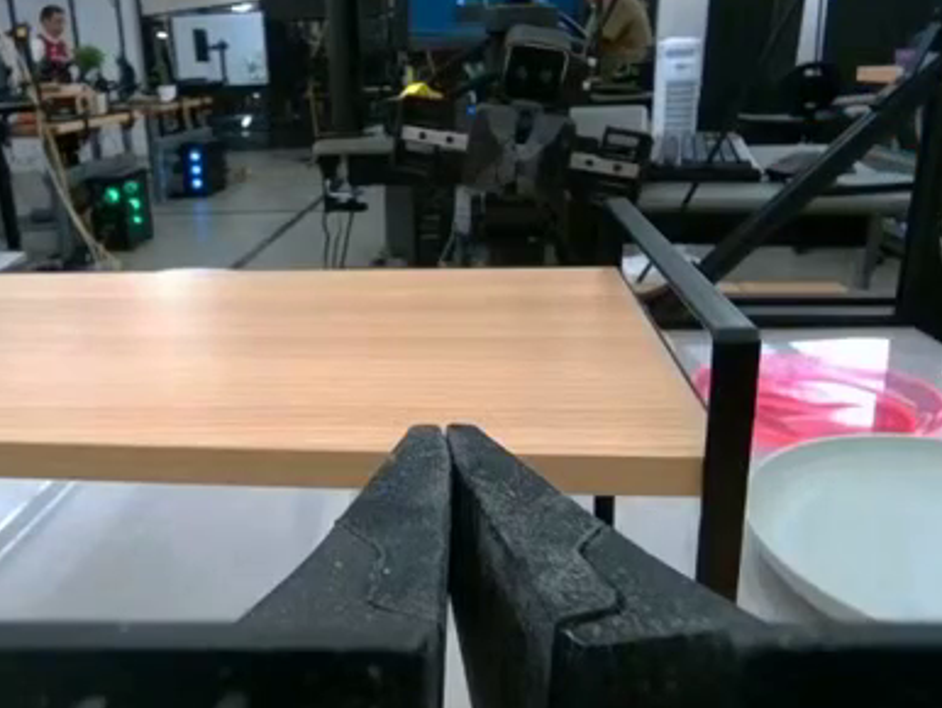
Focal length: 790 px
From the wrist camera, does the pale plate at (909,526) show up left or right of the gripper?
right
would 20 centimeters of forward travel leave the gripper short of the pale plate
yes
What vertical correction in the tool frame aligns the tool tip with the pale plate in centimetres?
down by 17.9 centimeters
